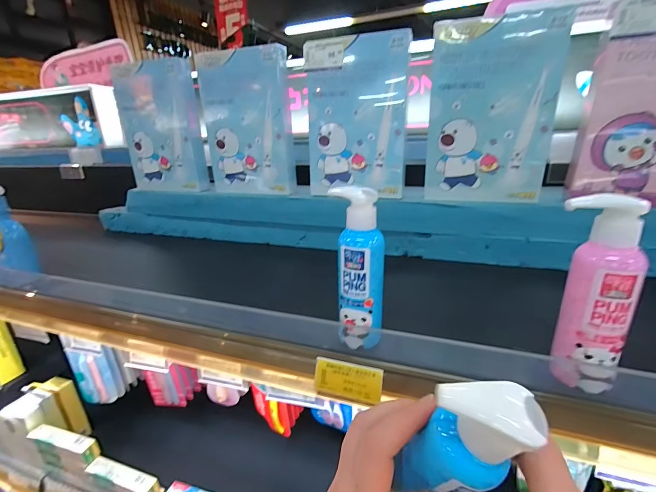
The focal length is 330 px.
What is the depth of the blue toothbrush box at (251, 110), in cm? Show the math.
Edge pixels: (241, 47), (252, 194)
Real size ~ 25.6 cm
Size in pixels = sqrt((252 - 241)**2 + (194 - 47)**2) = 147 px
Depth = focal length * real size / size in pixels = 330 * 25.6 / 147 = 57.5 cm
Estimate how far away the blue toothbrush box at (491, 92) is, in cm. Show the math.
Edge pixels: (507, 13), (507, 201)
Real size ~ 25.1 cm
Size in pixels = 201 - 13 = 188 px
Depth = focal length * real size / size in pixels = 330 * 25.1 / 188 = 44.1 cm
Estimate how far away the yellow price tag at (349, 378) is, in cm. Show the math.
Edge pixels: (314, 374), (381, 388)
Real size ~ 6.7 cm
Size in pixels = sqrt((381 - 314)**2 + (388 - 374)**2) = 68 px
Depth = focal length * real size / size in pixels = 330 * 6.7 / 68 = 32.5 cm
